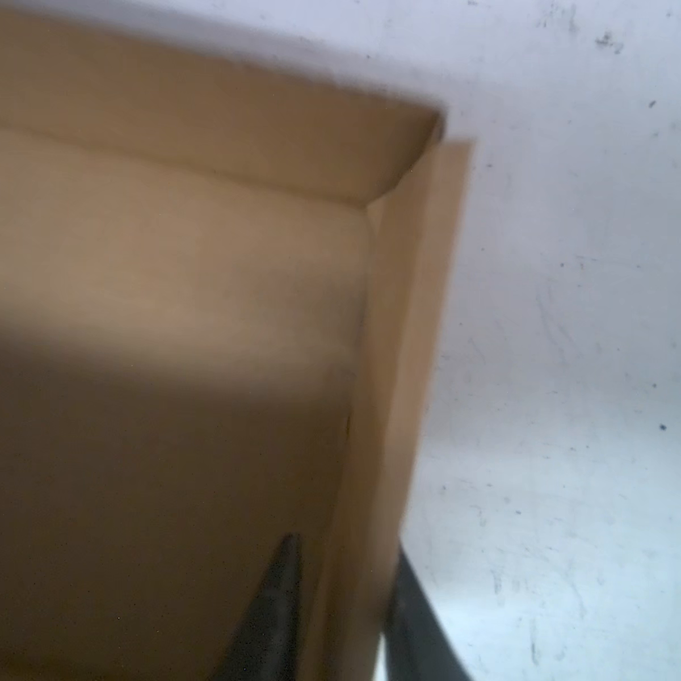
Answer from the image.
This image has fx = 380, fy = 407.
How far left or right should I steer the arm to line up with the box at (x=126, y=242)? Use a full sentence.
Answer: The lateral offset of the box at (x=126, y=242) from the gripper fingertips is 7.4 centimetres to the left.
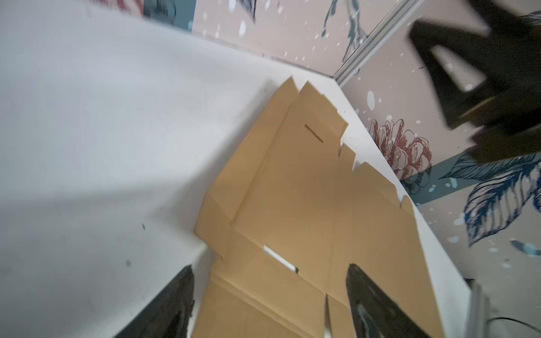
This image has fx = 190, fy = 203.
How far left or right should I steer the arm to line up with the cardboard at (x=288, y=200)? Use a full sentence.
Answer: The lateral offset of the cardboard at (x=288, y=200) from the gripper fingertips is 3.0 centimetres to the right.
